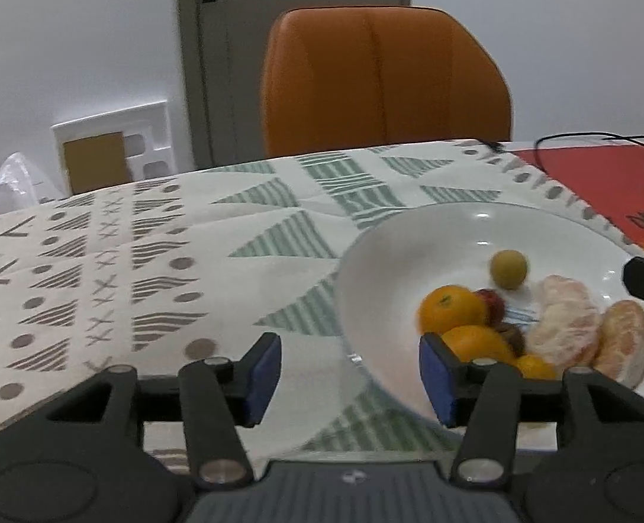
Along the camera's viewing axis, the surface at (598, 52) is 76.9 cm out.
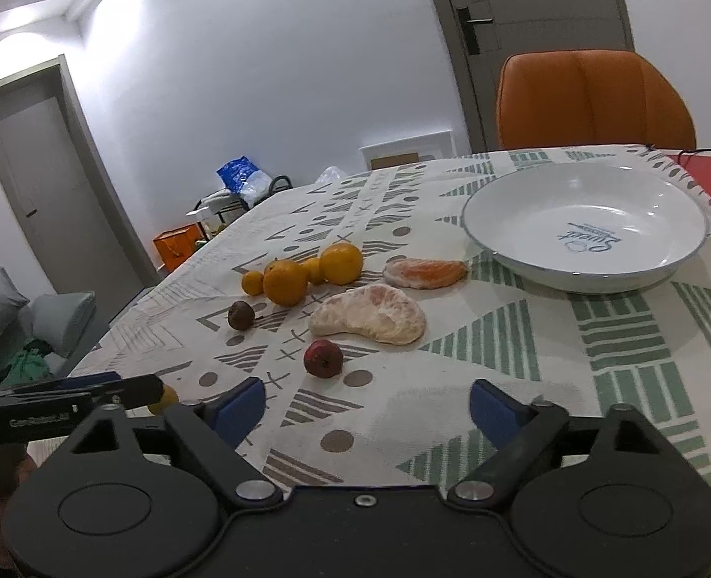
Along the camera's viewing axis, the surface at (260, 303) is 34.8 cm out.
